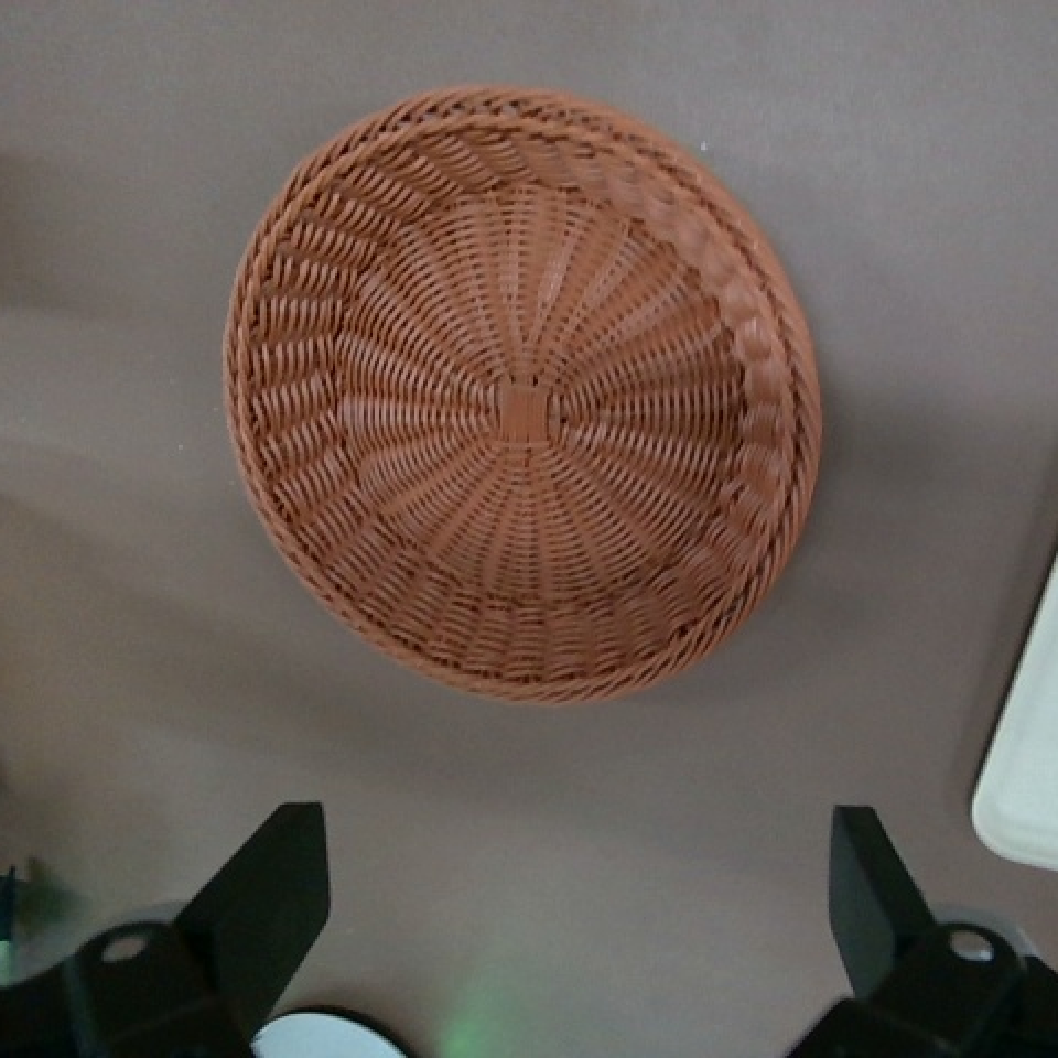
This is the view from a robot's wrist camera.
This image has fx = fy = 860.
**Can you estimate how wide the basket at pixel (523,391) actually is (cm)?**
Approximately 28.5 centimetres

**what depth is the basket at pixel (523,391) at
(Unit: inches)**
Approximately 17.2 inches

